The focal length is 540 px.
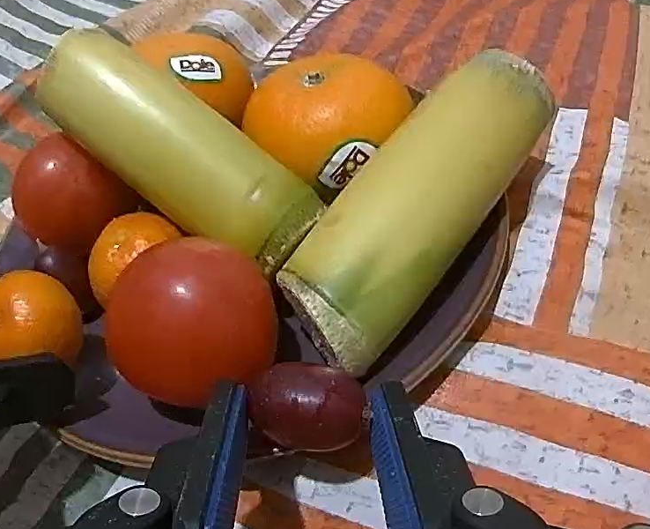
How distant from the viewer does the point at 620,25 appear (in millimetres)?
242

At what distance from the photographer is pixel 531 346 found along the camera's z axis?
0.482 ft

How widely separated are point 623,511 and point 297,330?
105mm

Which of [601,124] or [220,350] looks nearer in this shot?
[220,350]

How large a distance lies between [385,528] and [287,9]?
27.4 cm

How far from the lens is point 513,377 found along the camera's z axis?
0.461ft

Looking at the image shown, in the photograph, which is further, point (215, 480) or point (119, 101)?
point (119, 101)

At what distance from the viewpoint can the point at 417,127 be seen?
0.154 metres

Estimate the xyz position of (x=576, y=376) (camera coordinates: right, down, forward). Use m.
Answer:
(0.070, 0.031, 0.137)

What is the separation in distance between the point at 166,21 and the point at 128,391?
0.870ft

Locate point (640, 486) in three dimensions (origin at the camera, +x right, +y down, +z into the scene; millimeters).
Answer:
(84, 58, 117)

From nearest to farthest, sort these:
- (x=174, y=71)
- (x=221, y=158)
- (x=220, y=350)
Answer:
1. (x=220, y=350)
2. (x=221, y=158)
3. (x=174, y=71)

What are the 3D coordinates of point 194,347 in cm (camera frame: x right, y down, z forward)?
(-3.1, 2.0, 12.4)

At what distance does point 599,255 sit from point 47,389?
0.565 ft

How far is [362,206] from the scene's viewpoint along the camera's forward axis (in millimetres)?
142

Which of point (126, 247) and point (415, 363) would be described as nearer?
point (415, 363)

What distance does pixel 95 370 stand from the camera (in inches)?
6.39

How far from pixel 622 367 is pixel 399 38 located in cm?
19.6

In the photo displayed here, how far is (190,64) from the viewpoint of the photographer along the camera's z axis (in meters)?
0.190

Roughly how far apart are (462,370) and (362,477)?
0.040m

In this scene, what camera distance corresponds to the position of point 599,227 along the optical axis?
0.556 ft

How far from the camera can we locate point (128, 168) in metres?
0.160

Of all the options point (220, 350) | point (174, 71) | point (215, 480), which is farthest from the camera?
point (174, 71)
